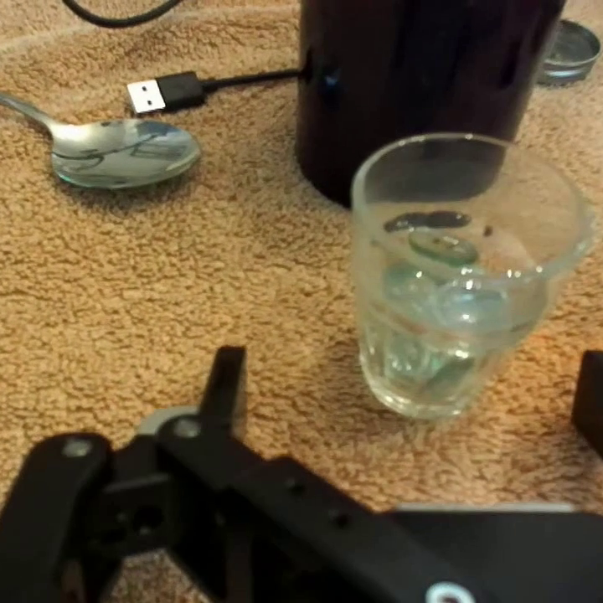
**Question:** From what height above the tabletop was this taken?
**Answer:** 14.7 centimetres

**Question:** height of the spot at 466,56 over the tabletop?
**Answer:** 5.9 centimetres

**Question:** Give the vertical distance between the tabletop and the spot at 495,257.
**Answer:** 3.6 centimetres

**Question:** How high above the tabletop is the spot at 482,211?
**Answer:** 4.3 centimetres

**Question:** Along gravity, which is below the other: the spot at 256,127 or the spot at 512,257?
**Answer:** the spot at 256,127

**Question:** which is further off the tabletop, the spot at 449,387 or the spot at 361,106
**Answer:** the spot at 361,106

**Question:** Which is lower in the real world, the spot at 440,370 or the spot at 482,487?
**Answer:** the spot at 482,487

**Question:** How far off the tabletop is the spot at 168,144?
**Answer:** 1.9 centimetres

